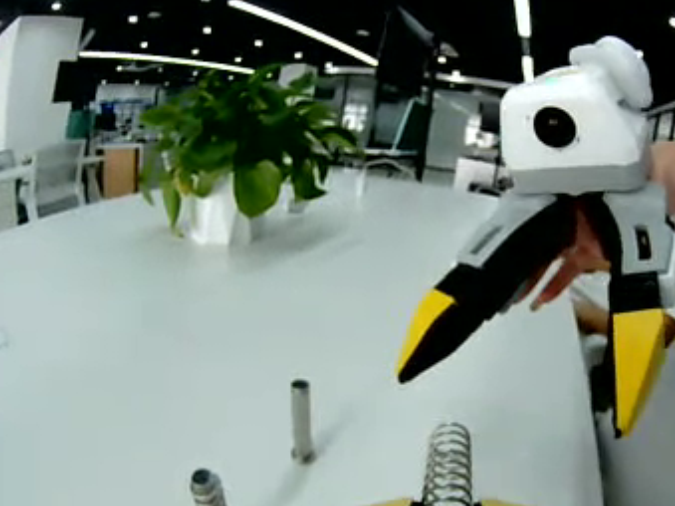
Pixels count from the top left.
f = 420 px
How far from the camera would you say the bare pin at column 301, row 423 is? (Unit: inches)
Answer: 9.5 in
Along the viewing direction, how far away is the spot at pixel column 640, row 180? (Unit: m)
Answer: 0.167 m
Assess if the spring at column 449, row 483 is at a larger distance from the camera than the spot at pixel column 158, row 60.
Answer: No
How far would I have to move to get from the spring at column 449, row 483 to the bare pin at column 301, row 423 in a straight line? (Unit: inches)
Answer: 5.7 in
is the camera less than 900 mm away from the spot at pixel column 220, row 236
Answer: Yes
